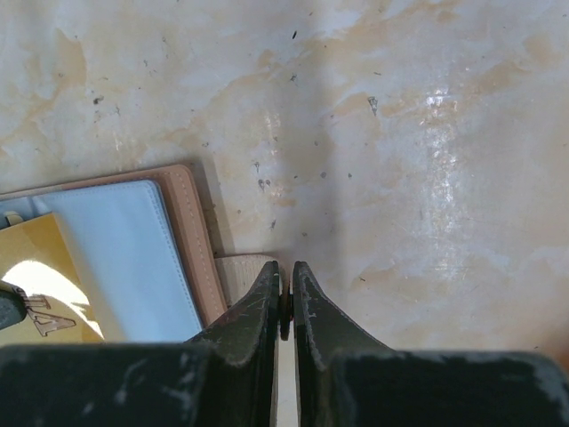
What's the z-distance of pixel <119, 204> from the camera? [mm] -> Around 154 mm
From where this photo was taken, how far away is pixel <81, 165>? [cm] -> Around 16.4 cm
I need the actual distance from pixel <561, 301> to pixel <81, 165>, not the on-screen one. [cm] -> Around 20.6 cm
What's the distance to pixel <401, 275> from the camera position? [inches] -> Around 6.2 in
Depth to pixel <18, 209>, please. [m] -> Around 0.166 m
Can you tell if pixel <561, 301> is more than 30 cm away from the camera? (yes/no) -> No
